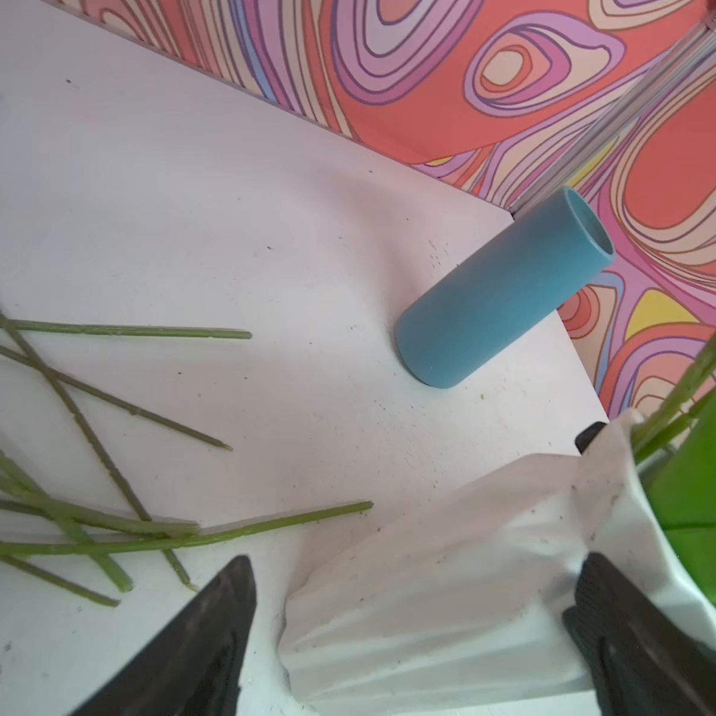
To line up with the blue cylindrical pot at x=539, y=262, the gripper must shift right.
In the gripper's forward direction, the gap from the tips to the blue cylindrical pot at x=539, y=262 measures 262mm.
